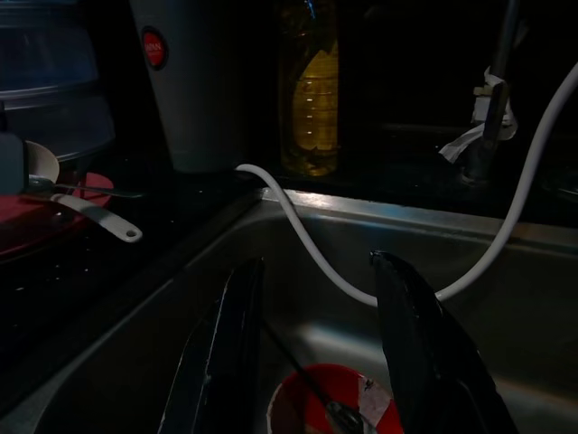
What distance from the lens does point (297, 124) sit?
0.471 metres

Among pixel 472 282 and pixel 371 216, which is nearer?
pixel 472 282

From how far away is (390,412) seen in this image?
0.381m

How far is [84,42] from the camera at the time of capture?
54.8 cm

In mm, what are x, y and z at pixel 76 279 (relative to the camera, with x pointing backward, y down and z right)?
(-301, 58, -176)

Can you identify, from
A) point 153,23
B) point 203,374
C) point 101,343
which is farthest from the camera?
point 153,23

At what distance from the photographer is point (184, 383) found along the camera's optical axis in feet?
0.212

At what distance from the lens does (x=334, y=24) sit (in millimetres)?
408

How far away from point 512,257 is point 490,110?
0.487 ft

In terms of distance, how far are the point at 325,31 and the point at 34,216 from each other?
0.373 metres

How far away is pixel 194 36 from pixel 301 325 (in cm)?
37.7

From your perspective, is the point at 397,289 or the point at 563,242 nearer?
the point at 397,289

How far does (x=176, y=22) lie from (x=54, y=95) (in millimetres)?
238

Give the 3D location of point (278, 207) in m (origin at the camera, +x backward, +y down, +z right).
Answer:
(-0.462, -0.003, -0.014)

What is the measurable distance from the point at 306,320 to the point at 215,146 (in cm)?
25.7

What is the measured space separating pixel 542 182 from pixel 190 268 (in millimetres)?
384

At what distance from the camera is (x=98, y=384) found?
0.276 metres

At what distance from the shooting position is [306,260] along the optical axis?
1.471ft

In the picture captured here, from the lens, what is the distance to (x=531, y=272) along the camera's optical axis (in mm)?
368

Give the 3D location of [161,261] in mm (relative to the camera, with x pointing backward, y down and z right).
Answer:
(-348, 50, -122)

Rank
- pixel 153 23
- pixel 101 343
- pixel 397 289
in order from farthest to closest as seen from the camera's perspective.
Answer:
1. pixel 153 23
2. pixel 101 343
3. pixel 397 289

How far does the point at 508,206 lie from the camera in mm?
378

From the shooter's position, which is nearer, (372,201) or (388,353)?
(388,353)
